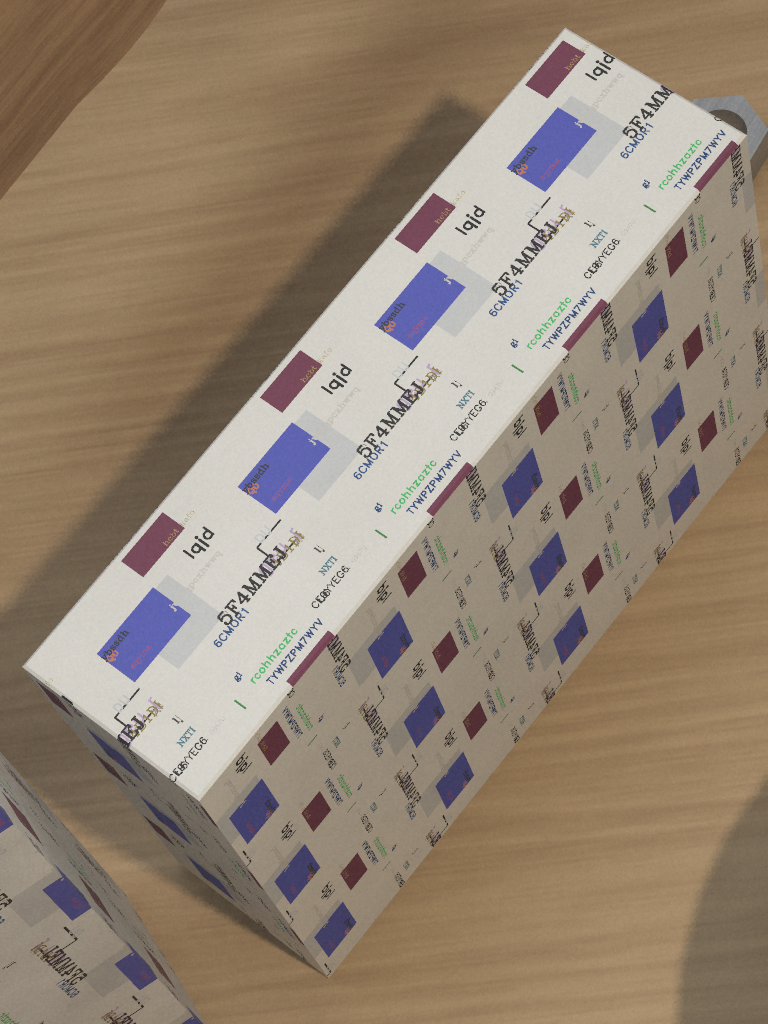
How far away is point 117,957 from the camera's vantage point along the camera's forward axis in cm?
74.7

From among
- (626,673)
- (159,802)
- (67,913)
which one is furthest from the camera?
(626,673)

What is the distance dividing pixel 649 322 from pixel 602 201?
37 mm

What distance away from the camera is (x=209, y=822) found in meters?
0.72

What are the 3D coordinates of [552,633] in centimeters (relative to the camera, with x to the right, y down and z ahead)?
(4.7, 3.4, 83.2)

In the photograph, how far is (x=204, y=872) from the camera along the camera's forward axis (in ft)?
2.74

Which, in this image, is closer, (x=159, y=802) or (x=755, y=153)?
(x=159, y=802)

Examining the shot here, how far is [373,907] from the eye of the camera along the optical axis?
2.752ft

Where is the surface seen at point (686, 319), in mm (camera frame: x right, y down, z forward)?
(79, -50, 780)

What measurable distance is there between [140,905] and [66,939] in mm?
141

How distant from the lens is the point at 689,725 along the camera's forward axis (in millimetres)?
854

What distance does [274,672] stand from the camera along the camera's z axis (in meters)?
0.70

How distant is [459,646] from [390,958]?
11.2 centimetres

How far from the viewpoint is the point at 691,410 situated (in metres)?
0.82

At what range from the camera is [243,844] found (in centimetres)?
73.4

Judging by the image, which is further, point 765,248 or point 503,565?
point 765,248

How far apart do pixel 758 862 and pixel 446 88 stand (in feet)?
0.90
